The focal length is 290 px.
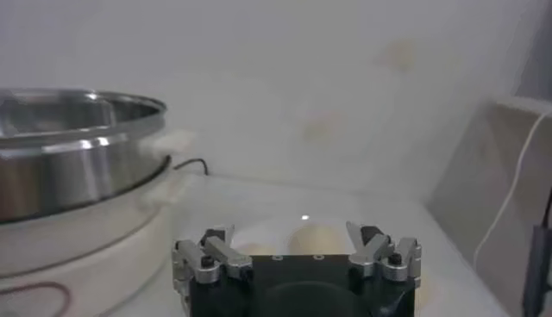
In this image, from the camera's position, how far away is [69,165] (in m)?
0.254

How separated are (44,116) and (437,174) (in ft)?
2.457

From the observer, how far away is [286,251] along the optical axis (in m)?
0.470

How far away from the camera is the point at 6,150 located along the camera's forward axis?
0.222m

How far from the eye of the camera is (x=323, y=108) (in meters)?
0.613

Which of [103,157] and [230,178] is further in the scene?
[230,178]

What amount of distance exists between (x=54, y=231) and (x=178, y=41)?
1.558ft

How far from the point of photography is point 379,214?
2.072 ft

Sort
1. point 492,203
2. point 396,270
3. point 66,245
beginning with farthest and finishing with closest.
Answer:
point 492,203 > point 66,245 > point 396,270

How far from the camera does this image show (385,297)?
0.128m

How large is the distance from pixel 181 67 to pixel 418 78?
0.500 meters

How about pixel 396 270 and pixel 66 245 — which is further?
pixel 66 245

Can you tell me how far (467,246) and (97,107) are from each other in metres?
0.812

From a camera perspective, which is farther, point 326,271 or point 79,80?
point 79,80

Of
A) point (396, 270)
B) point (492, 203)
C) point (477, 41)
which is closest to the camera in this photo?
point (396, 270)

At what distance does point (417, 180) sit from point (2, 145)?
67.8 centimetres

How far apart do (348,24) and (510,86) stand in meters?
0.346

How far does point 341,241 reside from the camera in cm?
50.6

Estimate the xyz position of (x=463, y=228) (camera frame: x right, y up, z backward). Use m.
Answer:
(0.432, -0.157, -0.665)

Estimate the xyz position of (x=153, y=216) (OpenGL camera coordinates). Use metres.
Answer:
(-0.159, -0.069, -0.361)

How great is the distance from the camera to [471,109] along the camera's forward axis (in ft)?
1.915

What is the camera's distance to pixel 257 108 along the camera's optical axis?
0.628 meters

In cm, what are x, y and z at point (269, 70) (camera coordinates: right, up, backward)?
(-2.0, 19.3, -60.1)
